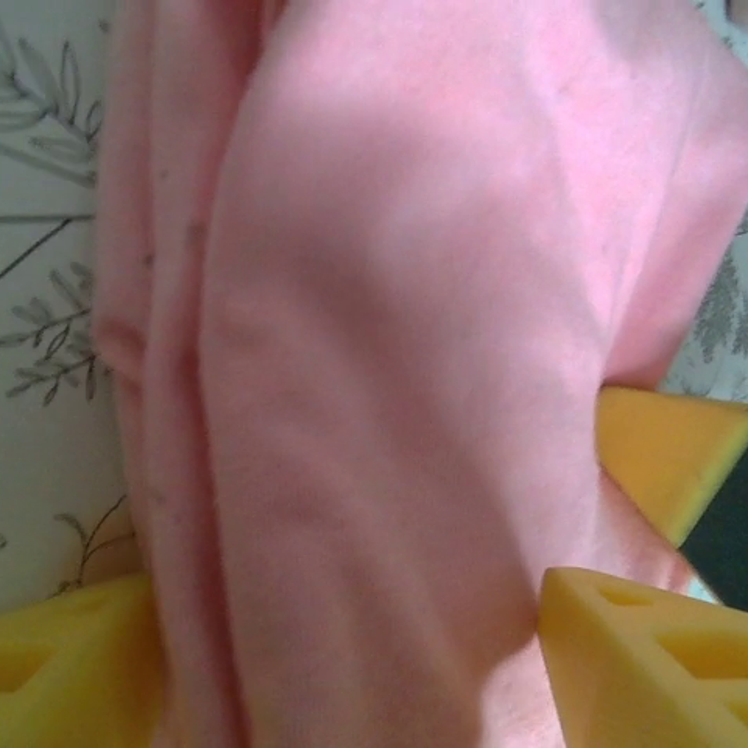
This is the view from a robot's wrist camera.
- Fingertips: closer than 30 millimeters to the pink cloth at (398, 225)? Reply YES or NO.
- NO
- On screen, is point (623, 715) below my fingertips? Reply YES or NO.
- YES
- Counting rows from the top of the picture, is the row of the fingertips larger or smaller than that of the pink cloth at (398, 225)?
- larger
